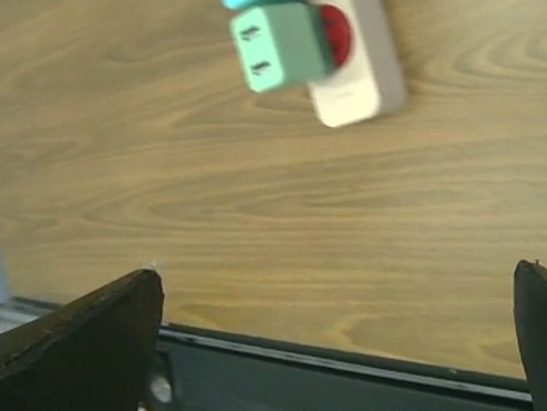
Pixel (509, 70) or pixel (39, 76), which one's closer?
=> Pixel (509, 70).
For pixel (255, 394) and pixel (385, 88), whose distance to the camera is larger?
=> Pixel (255, 394).
how far pixel (39, 76) from pixel (509, 70)
Report lengths in mm. Roughly is fine.
=> 475 mm.
How far are pixel (453, 178) and pixel (436, 237) from each other in mm? Roughly is fine.
=> 40 mm.
How far away does pixel (453, 178) sit from the point where this was shot in mm? Roughly is fine.
=> 338 mm.
What's the difference between how far pixel (70, 291) is and how far pixel (436, 237) is from the camera in mm? Roughly is fine.
=> 357 mm.
Distance between pixel (255, 394) and pixel (385, 88) please
Report lengths in mm. Roughly is fine.
=> 311 mm.
